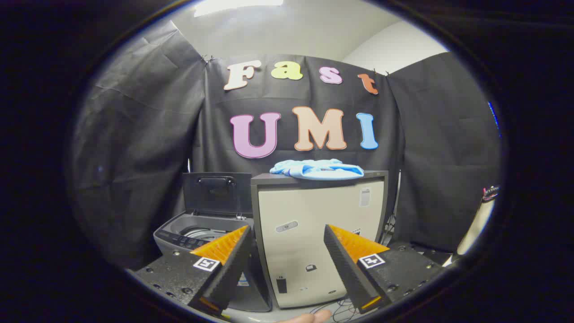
Input: For the spot at pixel (358, 99) and the spot at pixel (196, 197), which is farther from the camera?
Output: The spot at pixel (358, 99).
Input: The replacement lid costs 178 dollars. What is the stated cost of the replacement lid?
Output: 178 dollars
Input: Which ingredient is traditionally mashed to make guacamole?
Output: Avocado
Input: How far away from the viewer does the washing machine seen at (197, 233) sit?
Output: 48.3 centimeters.
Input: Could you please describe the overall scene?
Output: Black curtains form a backdrop decorated with large, colourful letters that spell "Fast UMI". In front of them stand a dark top-loading machine with its lid raised and a boxy unit with a pale front, on which a light blue piece of fabric rests. Two gripper jaws with orange parts and black-and-white markers extend into the view from below.
Input: which is deeper the spot at pixel (283, 266) or the spot at pixel (397, 95)
Output: The spot at pixel (397, 95).
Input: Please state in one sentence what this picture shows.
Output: The picture shows a fisheye view past two gripper jaws toward a light-coloured box-shaped unit with light blue fabric on top, beside a dark machine with its lid raised, in front of black curtains bearing colourful letters.
